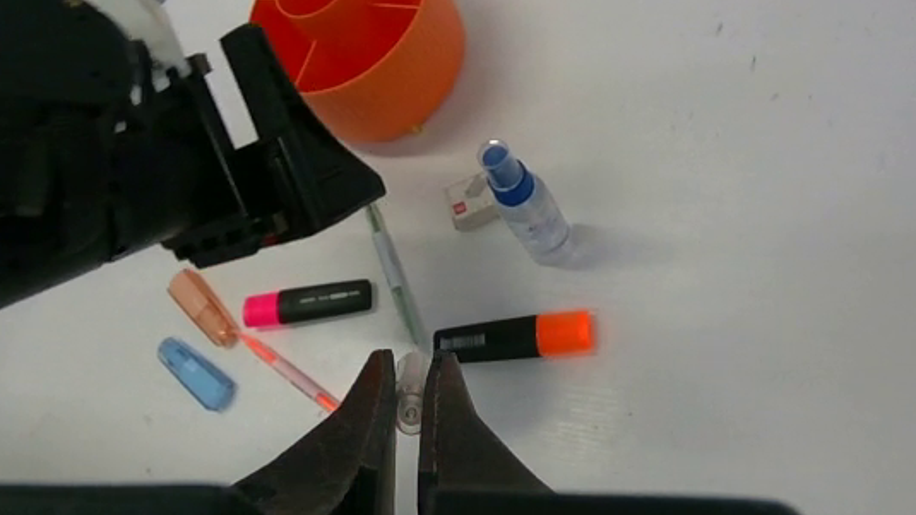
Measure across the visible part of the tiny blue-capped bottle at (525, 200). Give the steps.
Real size ≈ 2.9 cm
Edge pixels: (502, 215), (546, 188)
Apparent size = √((546 - 502)² + (215 - 188)²) = 52 px
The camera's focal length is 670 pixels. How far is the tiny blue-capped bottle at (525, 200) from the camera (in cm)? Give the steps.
Distance = focal length × real size / apparent size = 670 × 2.9 / 52 = 37.4 cm
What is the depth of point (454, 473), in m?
0.081
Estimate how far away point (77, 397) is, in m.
0.581
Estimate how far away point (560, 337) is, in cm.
41.7
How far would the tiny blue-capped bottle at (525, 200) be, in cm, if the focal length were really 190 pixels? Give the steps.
Distance = focal length × real size / apparent size = 190 × 2.9 / 52 = 10.6 cm
